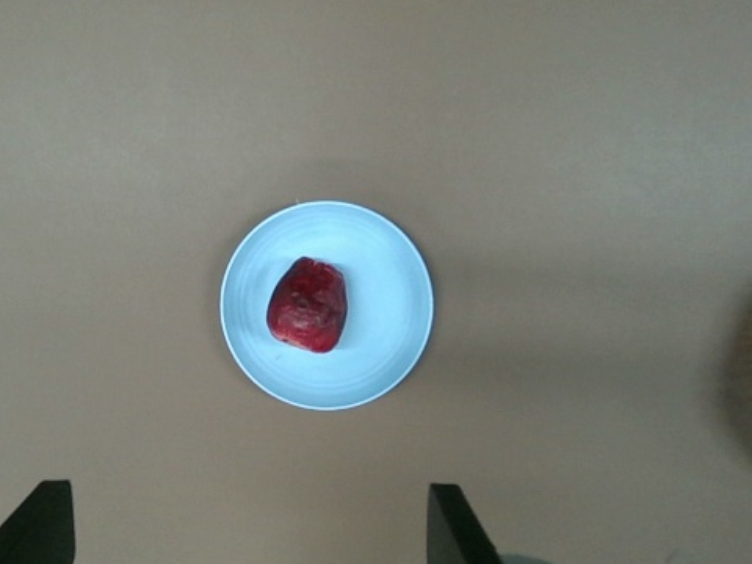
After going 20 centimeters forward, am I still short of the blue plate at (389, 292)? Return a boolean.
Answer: true
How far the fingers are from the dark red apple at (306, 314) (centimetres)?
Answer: 34.7 centimeters
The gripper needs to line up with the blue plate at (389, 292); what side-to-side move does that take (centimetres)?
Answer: right 10.5 centimeters
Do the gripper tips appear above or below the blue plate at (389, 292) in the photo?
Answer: below
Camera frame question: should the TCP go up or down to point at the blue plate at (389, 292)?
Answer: up
